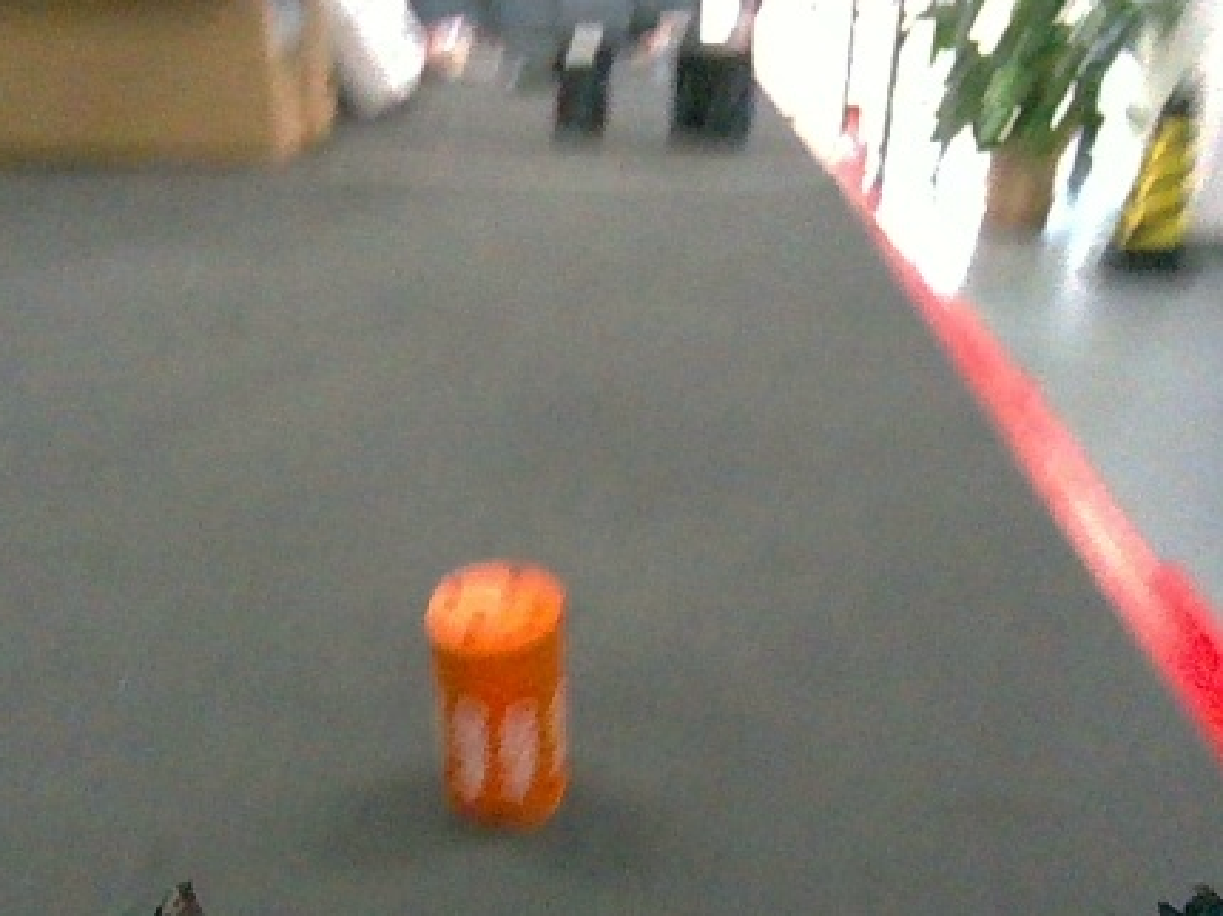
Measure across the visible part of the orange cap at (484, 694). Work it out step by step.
True size ≈ 4.2 cm
Edge pixels: (436, 694), (564, 694)
Apparent size = 564 − 436 = 128 px
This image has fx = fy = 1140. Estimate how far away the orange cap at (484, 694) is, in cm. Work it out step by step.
Depth = focal length × true size / apparent size = 1140 × 4.2 / 128 = 37.4 cm
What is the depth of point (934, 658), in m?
0.489
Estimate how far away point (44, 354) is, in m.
0.835
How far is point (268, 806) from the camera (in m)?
0.409
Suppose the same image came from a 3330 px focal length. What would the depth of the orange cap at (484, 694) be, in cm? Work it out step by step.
Depth = focal length × true size / apparent size = 3330 × 4.2 / 128 = 109.3 cm
